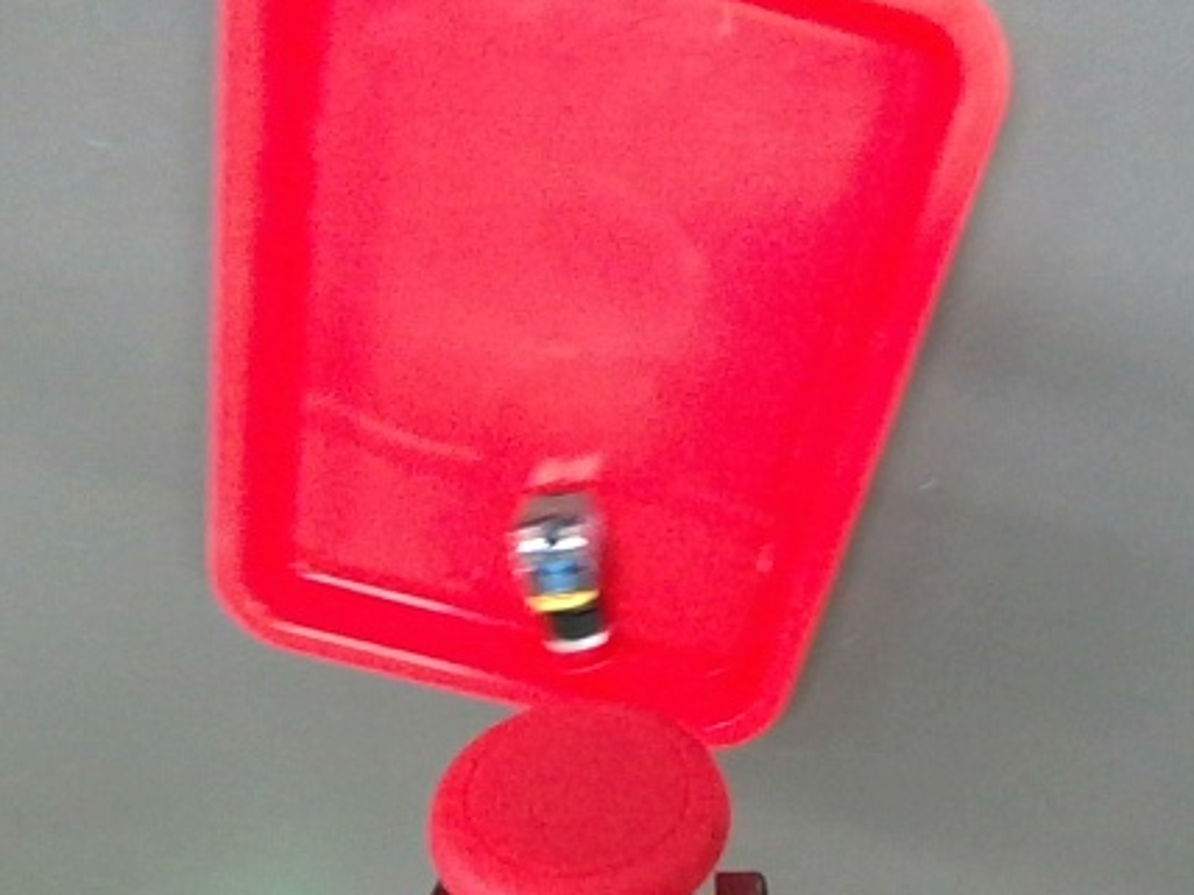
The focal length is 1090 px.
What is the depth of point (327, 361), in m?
0.459
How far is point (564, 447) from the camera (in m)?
0.470
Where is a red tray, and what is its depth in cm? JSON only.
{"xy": [598, 177], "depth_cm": 41.1}
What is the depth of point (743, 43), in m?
0.383
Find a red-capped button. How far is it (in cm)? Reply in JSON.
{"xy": [581, 823], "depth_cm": 13.4}
